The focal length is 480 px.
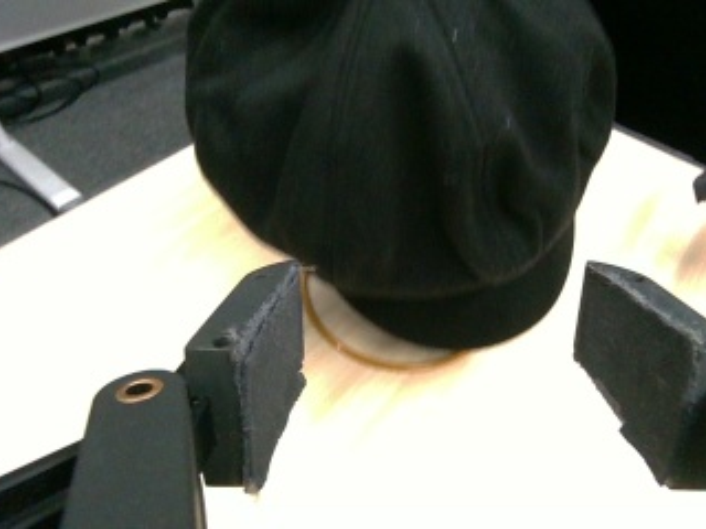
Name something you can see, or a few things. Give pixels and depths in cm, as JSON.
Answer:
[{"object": "cap", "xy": [402, 155], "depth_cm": 17.8}]

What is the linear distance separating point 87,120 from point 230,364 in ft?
5.917

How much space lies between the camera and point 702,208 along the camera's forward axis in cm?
44.9

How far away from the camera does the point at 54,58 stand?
1828mm

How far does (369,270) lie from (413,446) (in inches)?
6.34

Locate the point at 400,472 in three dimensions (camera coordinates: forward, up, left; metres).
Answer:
(0.295, -0.129, -0.030)

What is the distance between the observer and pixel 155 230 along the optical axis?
419 millimetres

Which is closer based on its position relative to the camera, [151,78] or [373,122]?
[373,122]

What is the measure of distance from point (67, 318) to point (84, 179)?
1224mm

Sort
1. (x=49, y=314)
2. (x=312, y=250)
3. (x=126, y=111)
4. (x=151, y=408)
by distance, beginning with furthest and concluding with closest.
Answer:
1. (x=126, y=111)
2. (x=49, y=314)
3. (x=312, y=250)
4. (x=151, y=408)

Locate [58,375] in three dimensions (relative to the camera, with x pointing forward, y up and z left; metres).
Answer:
(0.335, -0.074, 0.193)

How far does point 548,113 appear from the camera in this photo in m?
0.185

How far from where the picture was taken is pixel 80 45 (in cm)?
188.7

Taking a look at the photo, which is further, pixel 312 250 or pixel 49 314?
pixel 49 314

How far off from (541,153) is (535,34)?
0.045 meters

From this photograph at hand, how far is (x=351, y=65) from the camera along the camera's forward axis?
172 millimetres

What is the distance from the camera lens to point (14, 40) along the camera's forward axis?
139.2 centimetres

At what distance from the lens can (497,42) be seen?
0.177 m
